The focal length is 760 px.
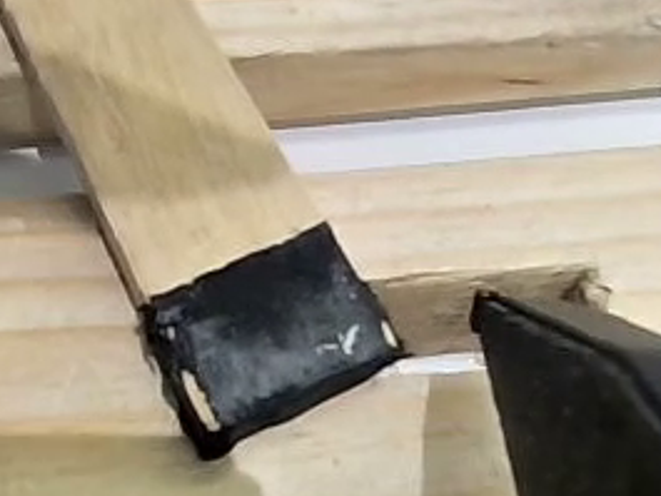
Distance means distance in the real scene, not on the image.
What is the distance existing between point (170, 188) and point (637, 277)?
66mm

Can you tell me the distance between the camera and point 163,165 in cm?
9.7

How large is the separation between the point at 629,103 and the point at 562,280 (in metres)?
0.050

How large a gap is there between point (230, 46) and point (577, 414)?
72 millimetres

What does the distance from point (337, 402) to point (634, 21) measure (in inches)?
3.24

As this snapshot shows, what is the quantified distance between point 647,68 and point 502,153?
0.029 metres

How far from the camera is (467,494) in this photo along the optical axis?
0.096 m

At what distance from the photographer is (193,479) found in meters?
0.089

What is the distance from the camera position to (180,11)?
0.357 ft

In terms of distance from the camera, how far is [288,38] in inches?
4.59

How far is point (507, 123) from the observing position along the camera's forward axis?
0.138 meters

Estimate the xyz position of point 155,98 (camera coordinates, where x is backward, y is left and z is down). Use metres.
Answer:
(-0.101, 0.024, -0.020)

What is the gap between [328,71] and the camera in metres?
0.121

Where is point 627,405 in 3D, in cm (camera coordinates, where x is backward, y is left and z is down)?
(-6.8, -2.5, 1.3)

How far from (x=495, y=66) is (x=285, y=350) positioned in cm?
6.6

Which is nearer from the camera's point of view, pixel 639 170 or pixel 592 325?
pixel 592 325

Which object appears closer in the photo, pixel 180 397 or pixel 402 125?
pixel 180 397

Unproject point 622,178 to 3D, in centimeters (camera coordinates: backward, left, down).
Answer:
(-12.1, -4.3, -1.0)

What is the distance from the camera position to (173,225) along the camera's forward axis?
0.304 ft

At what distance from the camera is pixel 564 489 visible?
0.077 m

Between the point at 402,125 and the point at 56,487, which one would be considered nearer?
the point at 56,487
